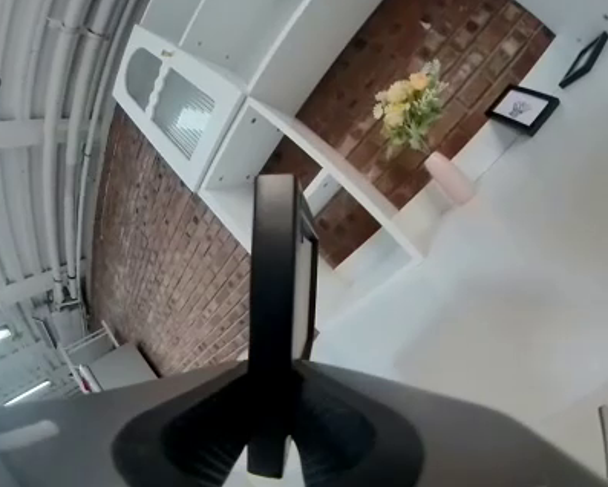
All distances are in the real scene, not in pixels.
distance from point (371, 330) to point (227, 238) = 79.4 cm
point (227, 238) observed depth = 98.4 cm
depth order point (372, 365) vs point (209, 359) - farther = point (209, 359)
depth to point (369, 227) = 72.9 cm
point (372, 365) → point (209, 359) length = 138.6 cm
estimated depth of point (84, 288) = 222.4 cm
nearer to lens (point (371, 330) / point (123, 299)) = point (371, 330)
